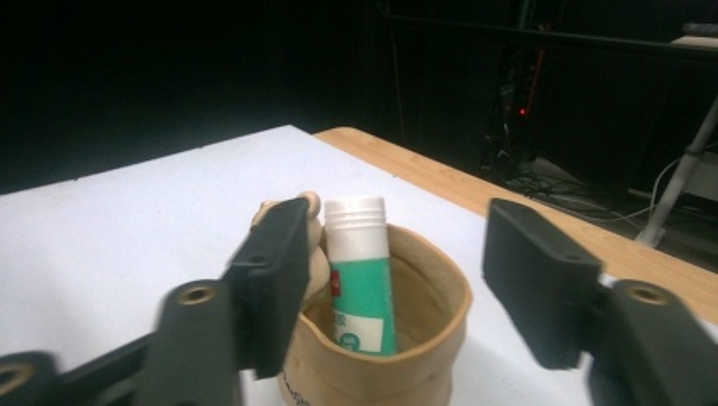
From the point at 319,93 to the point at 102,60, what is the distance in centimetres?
64.7

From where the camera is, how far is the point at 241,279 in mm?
67

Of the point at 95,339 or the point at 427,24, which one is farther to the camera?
the point at 427,24

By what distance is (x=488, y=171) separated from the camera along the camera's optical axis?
1786 millimetres

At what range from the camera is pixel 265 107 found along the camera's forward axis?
3.822 feet

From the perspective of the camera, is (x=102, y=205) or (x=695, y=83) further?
(x=695, y=83)

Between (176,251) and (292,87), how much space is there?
3.363 ft

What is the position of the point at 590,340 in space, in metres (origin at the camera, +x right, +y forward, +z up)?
(0.043, 0.068, -0.026)

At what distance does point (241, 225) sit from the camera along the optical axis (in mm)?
302

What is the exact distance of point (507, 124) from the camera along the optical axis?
1.756 metres

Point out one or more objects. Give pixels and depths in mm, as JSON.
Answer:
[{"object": "white cap", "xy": [358, 230], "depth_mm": 145}]

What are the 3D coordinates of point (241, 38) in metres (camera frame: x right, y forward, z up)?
(-0.331, 1.026, 0.462)

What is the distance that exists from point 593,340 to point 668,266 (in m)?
0.310

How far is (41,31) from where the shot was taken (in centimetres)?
72.3

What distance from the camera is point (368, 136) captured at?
535mm

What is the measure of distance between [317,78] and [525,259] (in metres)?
1.274

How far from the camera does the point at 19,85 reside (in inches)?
28.81

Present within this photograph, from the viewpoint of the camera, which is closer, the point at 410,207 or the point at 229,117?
the point at 410,207
